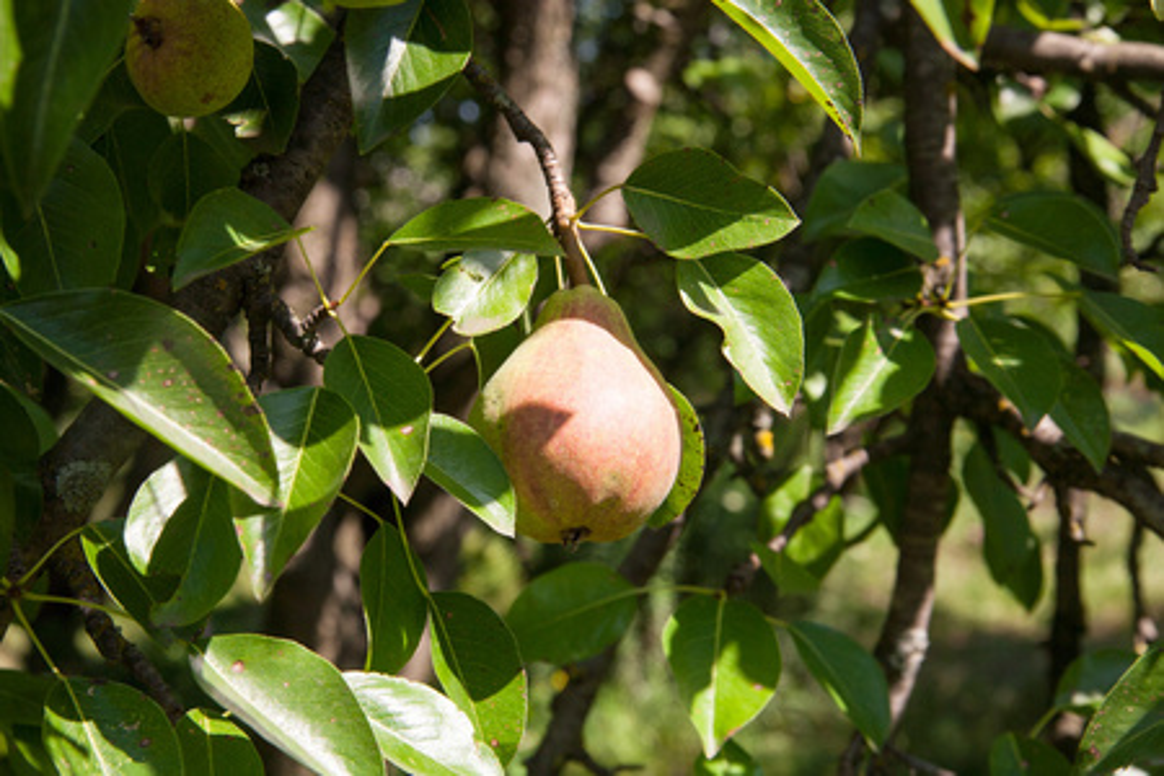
### width check, the ripe pear @ <580, 422> vs 3.7 cm: is it wider
Reply YES or NO.
YES

### Give me a length estimate for the sunlit leaf @ <704, 205>. (Unit: cm) Tell me briefly.
Roughly 6.0 cm.

### Tell me the actual length of the green leaf @ <301, 477>. (Unit: cm) Tell me briefly.
Around 6.4 cm long.

### What's the minimum gripper opening that fits around the sunlit leaf @ <704, 205>? (Unit: cm) Tell me briefly.
Roughly 3.5 cm.

